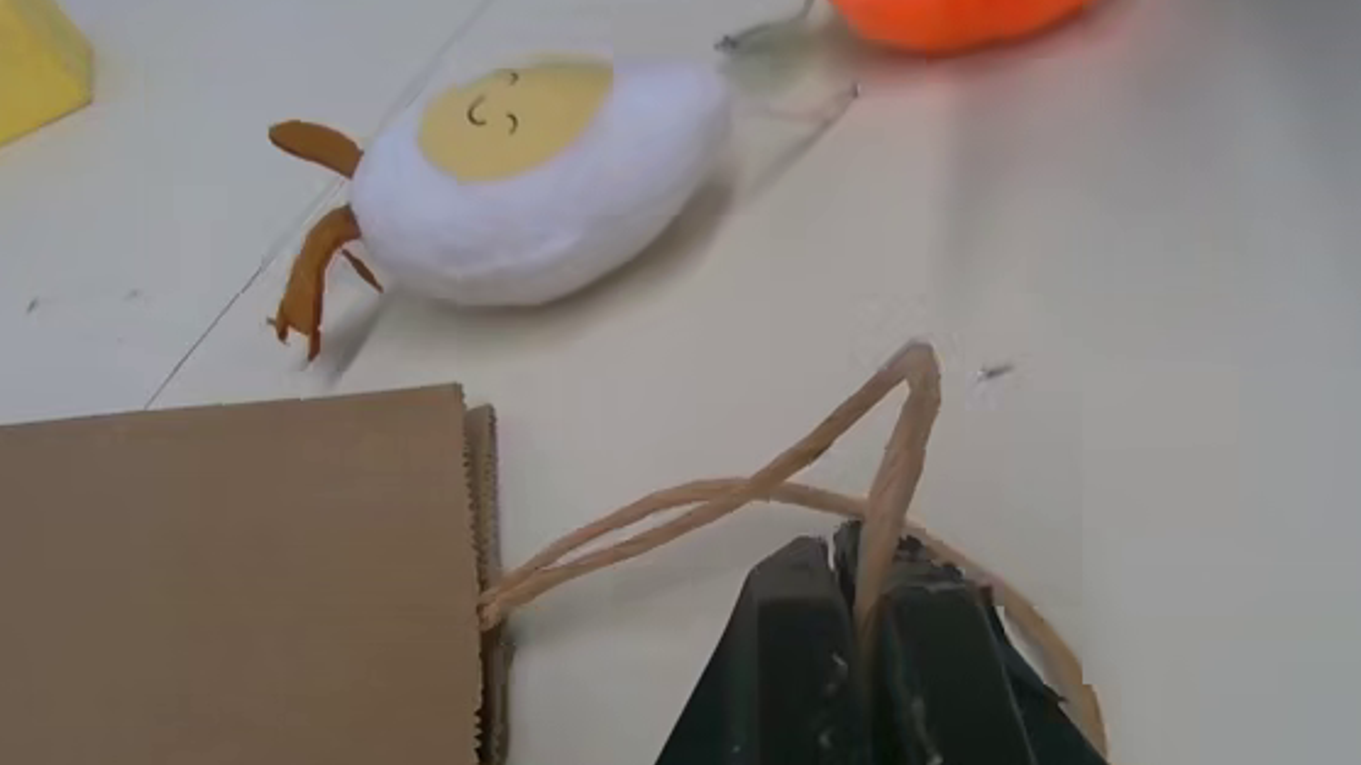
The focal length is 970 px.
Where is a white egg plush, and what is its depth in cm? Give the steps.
Location: (516, 184)
Edges: (309, 234), (726, 138)
Size in the image = sqrt((726 - 309)**2 + (234 - 138)**2) = 428 px
Actual size ~ 9.9 cm
Distance from the camera = focal length * actual size / size in the image = 970 * 9.9 / 428 = 22.4 cm
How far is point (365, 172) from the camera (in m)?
0.22
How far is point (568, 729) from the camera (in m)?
0.16
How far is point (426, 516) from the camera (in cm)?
17.5
